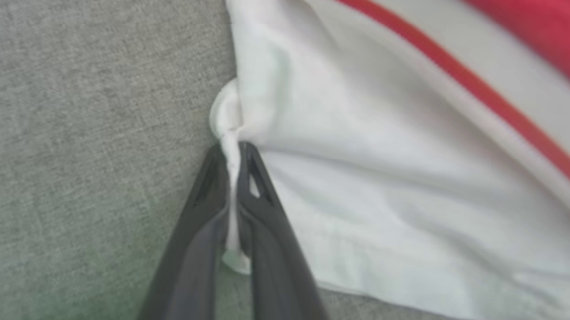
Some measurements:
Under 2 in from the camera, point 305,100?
no

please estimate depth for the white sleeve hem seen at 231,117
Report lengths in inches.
3.7 in

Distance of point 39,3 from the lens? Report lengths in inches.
3.2 in

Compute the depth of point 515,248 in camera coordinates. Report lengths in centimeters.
10.6 cm

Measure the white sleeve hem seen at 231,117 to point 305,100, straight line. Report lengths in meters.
0.021 m

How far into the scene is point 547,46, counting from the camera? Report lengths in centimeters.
7.9 cm

